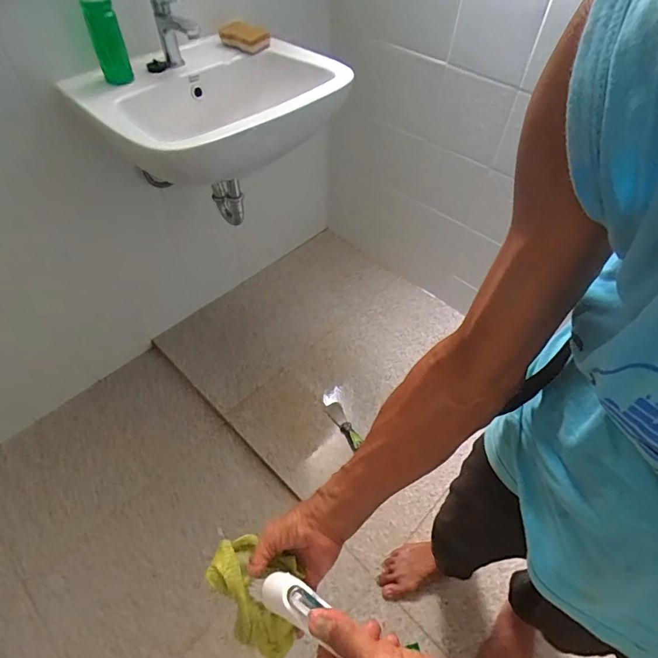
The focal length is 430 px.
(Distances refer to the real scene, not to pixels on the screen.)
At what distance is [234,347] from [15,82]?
0.887 metres

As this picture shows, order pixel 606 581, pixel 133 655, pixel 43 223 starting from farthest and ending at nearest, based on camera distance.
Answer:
pixel 43 223 → pixel 133 655 → pixel 606 581

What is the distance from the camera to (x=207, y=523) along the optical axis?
3.552 ft

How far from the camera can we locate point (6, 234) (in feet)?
3.450

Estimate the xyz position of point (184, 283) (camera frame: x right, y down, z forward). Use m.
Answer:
(-0.533, -0.167, 1.565)

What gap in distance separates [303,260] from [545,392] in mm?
1362

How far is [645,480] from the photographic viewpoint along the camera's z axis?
316 mm

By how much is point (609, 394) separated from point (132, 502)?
1.201 m

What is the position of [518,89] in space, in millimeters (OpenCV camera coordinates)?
(448, -567, 1006)

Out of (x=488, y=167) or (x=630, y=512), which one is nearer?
(x=630, y=512)

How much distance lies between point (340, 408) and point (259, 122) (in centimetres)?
83.5

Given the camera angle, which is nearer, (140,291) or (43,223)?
(43,223)

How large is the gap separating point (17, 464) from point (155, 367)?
0.438m

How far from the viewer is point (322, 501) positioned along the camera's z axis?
1.581 feet

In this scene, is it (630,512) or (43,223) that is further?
(43,223)

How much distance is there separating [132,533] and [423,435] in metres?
0.960

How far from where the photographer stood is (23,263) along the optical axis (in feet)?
3.797

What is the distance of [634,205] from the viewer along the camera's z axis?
0.184 m

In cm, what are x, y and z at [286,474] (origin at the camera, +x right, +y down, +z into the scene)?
(-11.7, 40.1, 117.0)

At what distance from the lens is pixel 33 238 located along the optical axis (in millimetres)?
1106

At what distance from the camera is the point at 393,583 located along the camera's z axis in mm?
1003

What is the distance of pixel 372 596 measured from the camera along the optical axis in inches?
39.47

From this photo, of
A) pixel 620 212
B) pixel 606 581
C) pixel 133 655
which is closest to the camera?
pixel 620 212
